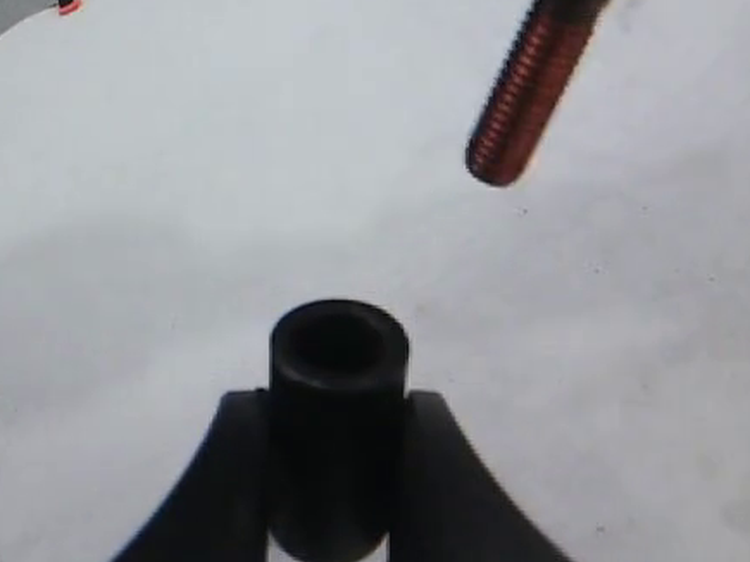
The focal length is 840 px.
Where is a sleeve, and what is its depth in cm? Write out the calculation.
Location: (338, 352)
Endpoints: (269, 428), (402, 437)
Size in the image = sqrt((402 - 269)^2 + (437 - 428)^2) = 133 px
True size: about 1.7 cm
Distance = focal length * true size / size in the image = 840 * 1.7 / 133 = 10.7 cm
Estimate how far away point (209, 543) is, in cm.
7.7
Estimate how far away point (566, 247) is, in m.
0.350
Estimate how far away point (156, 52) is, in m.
0.556
